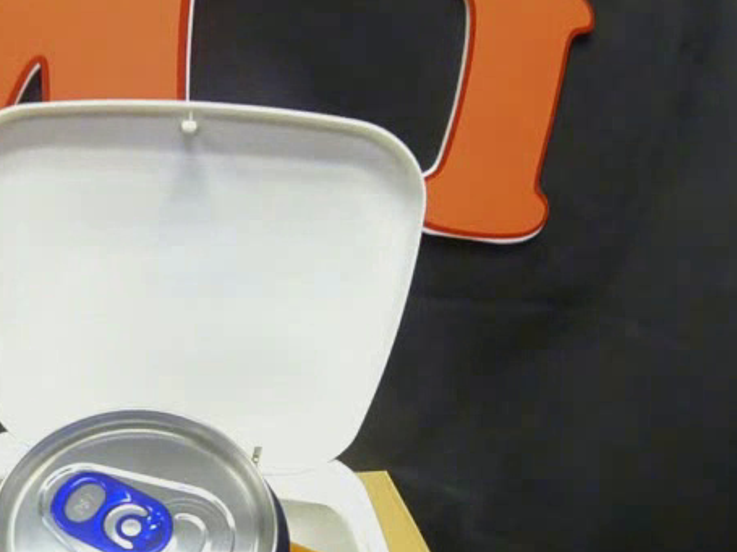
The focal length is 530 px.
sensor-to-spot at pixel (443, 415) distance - 23.1 inches
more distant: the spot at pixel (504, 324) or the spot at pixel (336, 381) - The spot at pixel (504, 324)
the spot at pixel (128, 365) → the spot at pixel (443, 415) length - 17.7 inches
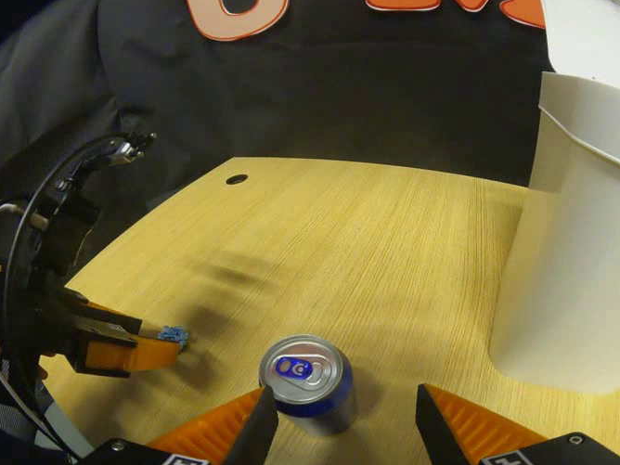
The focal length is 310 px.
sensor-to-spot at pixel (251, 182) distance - 24.7 inches
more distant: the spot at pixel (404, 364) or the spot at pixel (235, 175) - The spot at pixel (235, 175)
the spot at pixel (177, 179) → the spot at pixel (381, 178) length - 20.1 inches
